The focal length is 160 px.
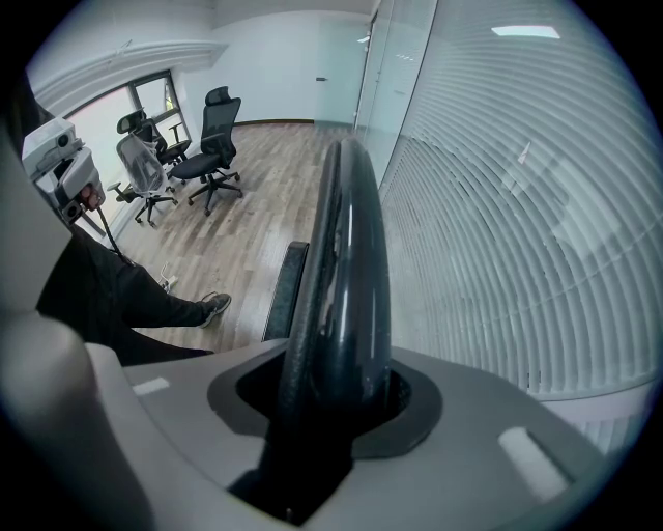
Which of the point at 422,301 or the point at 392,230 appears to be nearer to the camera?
the point at 422,301

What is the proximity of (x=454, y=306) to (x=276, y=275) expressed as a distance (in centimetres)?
105.4

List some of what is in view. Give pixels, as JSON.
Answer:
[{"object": "curved backrest", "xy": [347, 258]}]

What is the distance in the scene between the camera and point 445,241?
43.8 centimetres

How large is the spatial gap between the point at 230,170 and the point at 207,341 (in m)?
2.015

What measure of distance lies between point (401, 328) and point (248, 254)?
116.9cm

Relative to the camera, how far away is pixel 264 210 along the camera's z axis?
1392mm

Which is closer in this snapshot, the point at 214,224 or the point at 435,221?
the point at 435,221

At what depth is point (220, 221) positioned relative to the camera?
1.289m

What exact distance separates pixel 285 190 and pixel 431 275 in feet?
5.171

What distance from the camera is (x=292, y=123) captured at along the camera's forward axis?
262.6 centimetres

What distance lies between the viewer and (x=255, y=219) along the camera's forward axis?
1329 millimetres

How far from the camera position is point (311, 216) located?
4.617 feet

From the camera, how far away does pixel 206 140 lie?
88.7cm

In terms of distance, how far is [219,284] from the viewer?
3.350ft

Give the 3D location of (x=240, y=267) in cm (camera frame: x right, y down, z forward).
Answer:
(-69.2, 3.2, 110.6)

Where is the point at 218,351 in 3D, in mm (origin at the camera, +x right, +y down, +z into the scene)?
(-736, 576, 810)

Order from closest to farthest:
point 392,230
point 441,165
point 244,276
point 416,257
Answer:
point 441,165 → point 416,257 → point 392,230 → point 244,276
